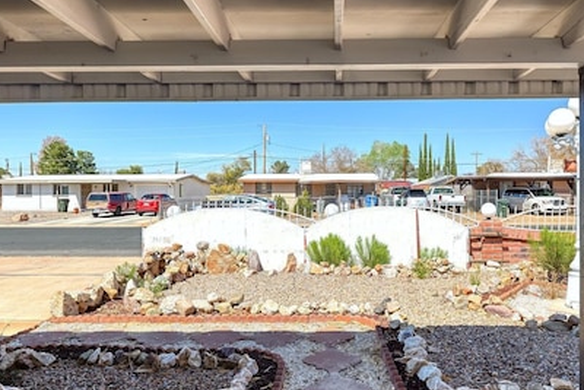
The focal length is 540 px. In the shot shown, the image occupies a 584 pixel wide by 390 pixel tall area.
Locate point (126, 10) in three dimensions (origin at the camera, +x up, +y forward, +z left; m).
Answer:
(1.08, 3.25, 0.98)

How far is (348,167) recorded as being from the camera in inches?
2161

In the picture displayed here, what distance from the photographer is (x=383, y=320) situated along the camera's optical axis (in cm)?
610

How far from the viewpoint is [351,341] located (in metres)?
5.43

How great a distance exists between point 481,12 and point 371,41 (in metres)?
0.84

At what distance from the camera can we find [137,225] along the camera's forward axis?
24.1 metres

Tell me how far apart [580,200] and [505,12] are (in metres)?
1.19

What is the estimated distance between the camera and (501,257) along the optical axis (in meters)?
9.49

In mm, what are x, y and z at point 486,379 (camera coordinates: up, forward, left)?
(-1464, 4203, -1549)

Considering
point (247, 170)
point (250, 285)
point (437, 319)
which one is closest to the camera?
point (437, 319)

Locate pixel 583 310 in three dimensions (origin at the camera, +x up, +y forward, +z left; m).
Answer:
(-0.65, 3.00, -1.63)

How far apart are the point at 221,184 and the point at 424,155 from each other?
19221mm

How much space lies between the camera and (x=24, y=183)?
40.1 metres

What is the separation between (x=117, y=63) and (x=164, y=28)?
1.23ft

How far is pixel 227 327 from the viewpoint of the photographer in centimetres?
605

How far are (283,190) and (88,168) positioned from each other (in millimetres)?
25888

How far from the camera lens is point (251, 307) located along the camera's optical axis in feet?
22.4

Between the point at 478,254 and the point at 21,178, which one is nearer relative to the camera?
the point at 478,254

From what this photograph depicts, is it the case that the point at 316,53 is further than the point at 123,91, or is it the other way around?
the point at 123,91

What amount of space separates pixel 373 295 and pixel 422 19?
4.60 metres

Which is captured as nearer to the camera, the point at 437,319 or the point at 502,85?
the point at 502,85

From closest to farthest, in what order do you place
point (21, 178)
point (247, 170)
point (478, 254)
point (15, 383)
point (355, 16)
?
point (355, 16), point (15, 383), point (478, 254), point (21, 178), point (247, 170)

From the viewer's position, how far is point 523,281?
789cm
